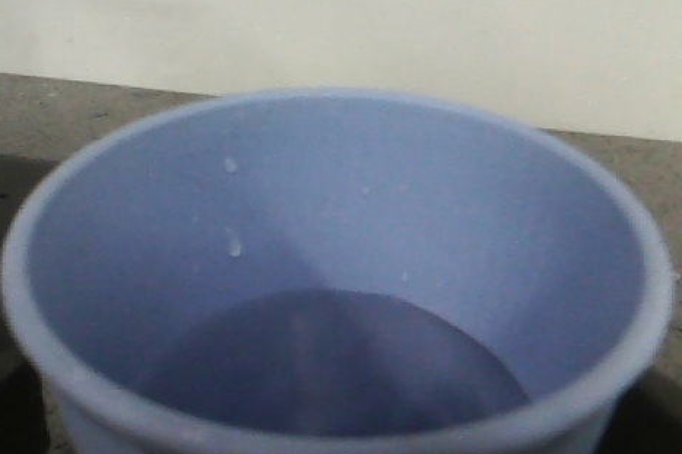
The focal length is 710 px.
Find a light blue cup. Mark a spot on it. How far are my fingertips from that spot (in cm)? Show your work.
Where the fingertips would meet: at (318, 396), depth ≈ 11.7 cm
Light blue cup: at (218, 203), depth ≈ 12.0 cm
Forward = object depth - fingertip depth = 12.0 - 11.7 = 0.3 cm
Right of the fingertips ≈ -1.7 cm
Down from the fingertips ≈ -3.2 cm
Distance = √(forward² + right² + down²) = √(0.3² + (-1.7)² + (-3.2)²) = 3.6 cm
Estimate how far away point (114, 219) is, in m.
0.107
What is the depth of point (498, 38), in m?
0.344
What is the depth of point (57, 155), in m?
0.336
